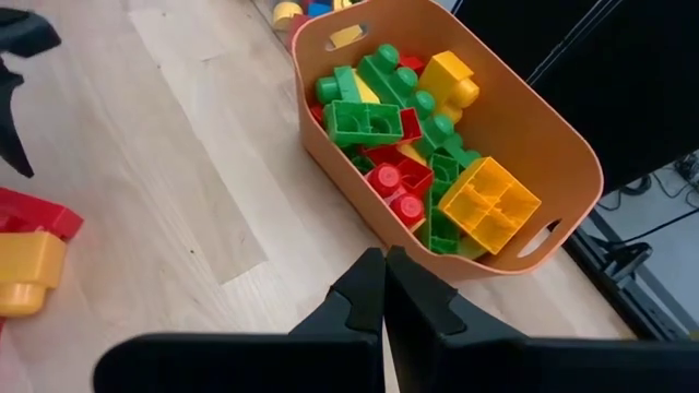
Should the camera swing left or right to carry the big yellow block @ [488, 203] away from the centre of the view? left
If the photo is trimmed a little at a time from the top, which of the big yellow block @ [488, 203] or the red block @ [409, 114] gets cut off first? the red block
Would someone who claims the big yellow block @ [488, 203] lies right of the image centre be mistaken? no
